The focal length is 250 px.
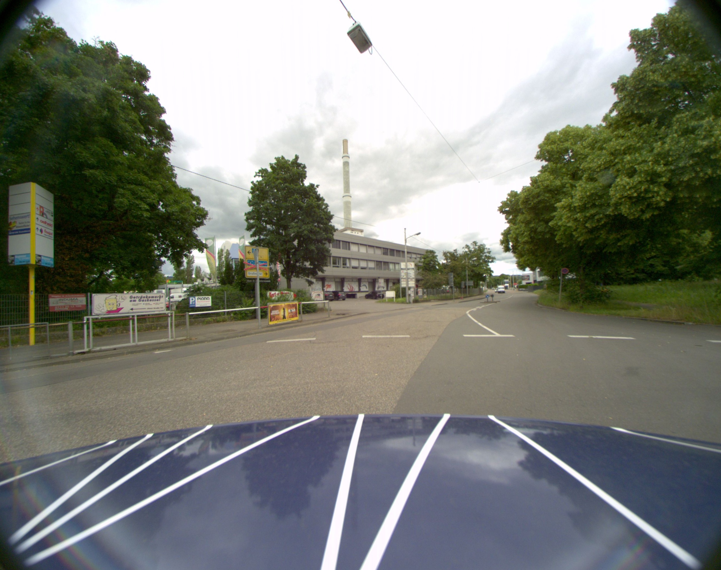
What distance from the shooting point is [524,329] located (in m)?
10.2

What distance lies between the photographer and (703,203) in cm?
896

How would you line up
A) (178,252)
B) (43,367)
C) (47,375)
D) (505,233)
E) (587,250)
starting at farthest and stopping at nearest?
(505,233)
(587,250)
(178,252)
(43,367)
(47,375)

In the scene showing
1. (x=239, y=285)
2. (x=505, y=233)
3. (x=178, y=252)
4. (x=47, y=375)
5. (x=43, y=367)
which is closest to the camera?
(x=47, y=375)

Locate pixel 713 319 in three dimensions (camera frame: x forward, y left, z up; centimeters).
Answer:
(976, -1358, -121)

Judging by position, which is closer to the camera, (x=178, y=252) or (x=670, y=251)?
(x=178, y=252)

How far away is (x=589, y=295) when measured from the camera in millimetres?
18442

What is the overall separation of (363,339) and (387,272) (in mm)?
49141

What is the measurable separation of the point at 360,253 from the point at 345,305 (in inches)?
905

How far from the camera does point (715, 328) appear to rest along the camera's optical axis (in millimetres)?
9423

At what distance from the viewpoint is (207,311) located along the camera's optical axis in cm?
1283

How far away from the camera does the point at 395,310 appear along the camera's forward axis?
2276 centimetres

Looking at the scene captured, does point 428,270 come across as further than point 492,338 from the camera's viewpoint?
Yes

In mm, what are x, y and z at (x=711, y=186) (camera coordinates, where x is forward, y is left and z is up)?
(8937, -12346, 3576)

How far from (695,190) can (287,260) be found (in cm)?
1873

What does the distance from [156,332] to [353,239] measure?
4104 cm

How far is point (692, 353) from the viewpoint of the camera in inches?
245

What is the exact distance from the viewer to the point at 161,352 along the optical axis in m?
7.55

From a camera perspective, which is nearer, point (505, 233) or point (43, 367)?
point (43, 367)

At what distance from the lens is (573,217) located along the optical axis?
462 inches

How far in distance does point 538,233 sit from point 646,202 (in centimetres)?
972

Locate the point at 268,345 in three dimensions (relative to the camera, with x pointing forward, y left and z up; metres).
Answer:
(8.14, 3.00, -1.85)

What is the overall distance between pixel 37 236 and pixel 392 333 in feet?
39.5
